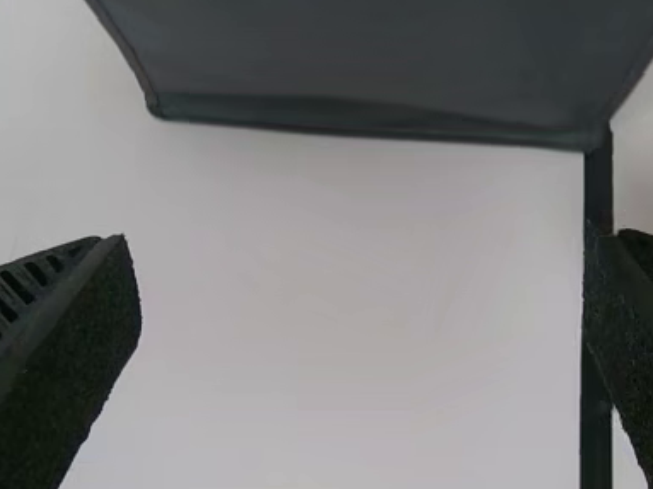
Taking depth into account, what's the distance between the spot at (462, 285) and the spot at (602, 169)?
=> I'd say 12.1 cm.
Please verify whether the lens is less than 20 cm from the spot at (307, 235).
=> no
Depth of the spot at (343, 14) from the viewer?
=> 30.7 cm from the camera.
